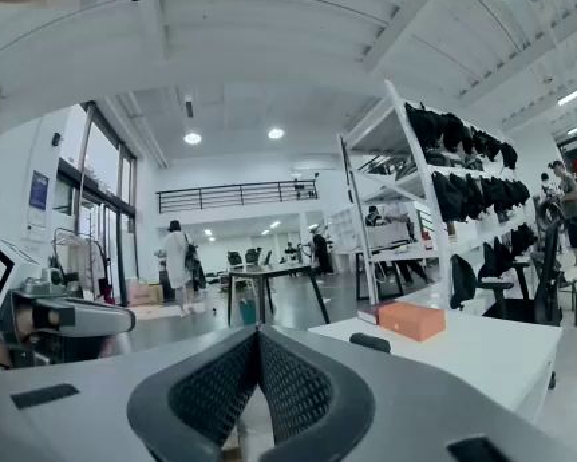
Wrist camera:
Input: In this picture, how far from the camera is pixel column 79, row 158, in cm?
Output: 238.6 cm
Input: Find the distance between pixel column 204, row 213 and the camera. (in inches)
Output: 218.3 in
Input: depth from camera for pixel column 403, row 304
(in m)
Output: 0.852 m
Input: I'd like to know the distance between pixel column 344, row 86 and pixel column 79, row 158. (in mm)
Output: 4365 mm
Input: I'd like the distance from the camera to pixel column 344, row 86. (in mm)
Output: 1722 mm
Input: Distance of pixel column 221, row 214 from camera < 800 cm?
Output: yes
